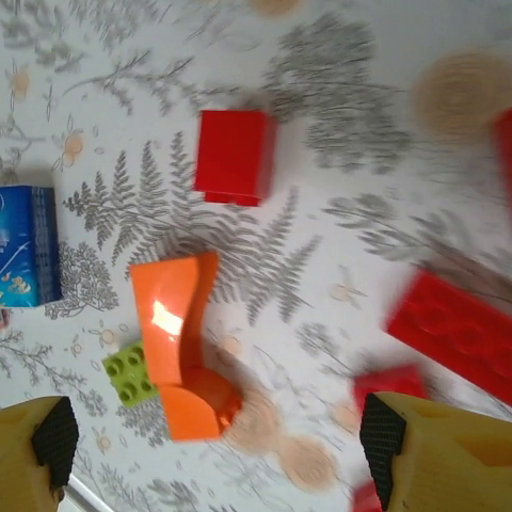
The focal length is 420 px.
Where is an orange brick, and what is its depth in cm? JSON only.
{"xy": [174, 341], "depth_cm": 21.1}
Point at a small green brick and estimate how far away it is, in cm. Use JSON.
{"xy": [129, 376], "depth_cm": 23.6}
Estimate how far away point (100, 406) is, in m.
0.269
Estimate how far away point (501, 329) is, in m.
0.169
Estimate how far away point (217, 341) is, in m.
0.237
